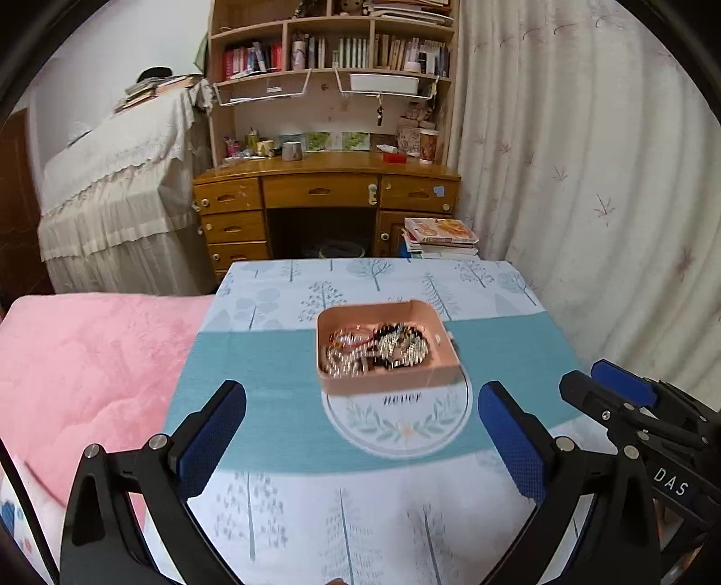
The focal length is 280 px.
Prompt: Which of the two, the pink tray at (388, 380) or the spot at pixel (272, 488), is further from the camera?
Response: the pink tray at (388, 380)

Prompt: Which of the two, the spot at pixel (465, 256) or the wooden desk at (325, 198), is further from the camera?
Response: the wooden desk at (325, 198)

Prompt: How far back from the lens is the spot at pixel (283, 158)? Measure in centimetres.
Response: around 115.6 centimetres

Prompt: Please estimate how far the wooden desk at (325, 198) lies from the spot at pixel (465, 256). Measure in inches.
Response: around 24.2 inches

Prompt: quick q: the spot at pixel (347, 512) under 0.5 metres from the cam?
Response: yes

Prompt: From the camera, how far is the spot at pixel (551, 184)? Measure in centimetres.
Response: around 54.3 centimetres

